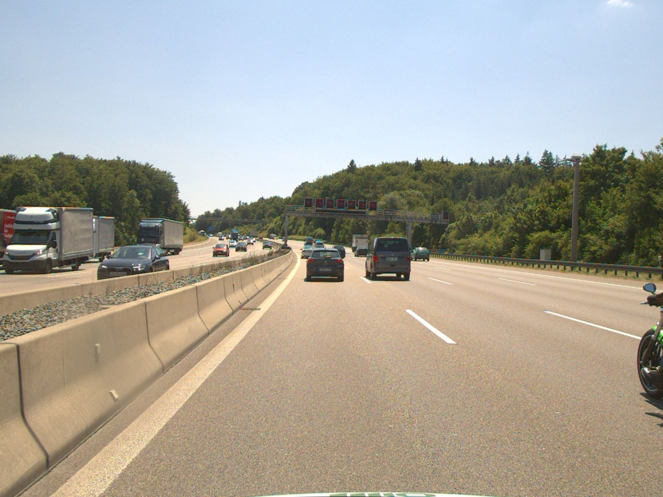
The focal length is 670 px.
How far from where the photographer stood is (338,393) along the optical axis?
7.11 meters

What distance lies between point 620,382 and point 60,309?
23.9 feet

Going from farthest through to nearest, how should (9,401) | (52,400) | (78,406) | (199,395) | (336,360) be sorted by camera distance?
(336,360) → (199,395) → (78,406) → (52,400) → (9,401)

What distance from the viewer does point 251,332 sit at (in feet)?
39.0

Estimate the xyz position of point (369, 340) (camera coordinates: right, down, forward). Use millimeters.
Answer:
(615, 1434, 10893)

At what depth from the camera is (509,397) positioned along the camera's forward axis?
22.4ft

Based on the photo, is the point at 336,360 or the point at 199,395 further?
the point at 336,360

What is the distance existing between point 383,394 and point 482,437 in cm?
171

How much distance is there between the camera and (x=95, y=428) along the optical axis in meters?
5.48

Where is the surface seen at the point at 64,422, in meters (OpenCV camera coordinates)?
(-1.98, 1.23, 5.02)

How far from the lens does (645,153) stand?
49724mm

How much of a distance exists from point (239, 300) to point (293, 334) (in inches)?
202

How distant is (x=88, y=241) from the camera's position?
38559mm

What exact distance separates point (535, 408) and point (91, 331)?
13.8 feet

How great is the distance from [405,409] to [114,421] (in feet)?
8.56

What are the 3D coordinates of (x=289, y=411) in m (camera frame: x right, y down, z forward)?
(-0.39, 1.46, 6.30)

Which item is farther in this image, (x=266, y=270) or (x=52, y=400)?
(x=266, y=270)

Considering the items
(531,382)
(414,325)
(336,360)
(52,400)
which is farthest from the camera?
(414,325)

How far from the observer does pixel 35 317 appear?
28.0 ft

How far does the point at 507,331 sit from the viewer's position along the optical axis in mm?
12197

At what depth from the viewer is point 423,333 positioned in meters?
12.0

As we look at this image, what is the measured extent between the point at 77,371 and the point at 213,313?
7.17m

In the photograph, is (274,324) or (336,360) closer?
(336,360)
